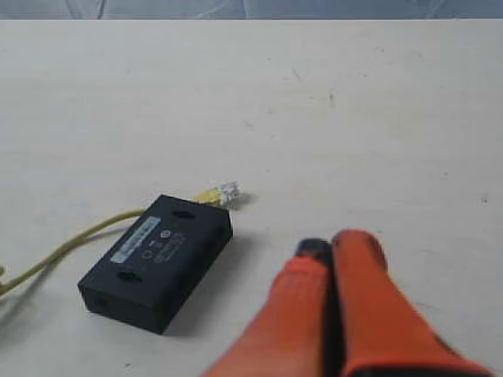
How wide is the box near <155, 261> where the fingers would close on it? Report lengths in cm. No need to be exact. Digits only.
6
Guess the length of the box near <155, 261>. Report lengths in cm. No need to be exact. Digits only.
9
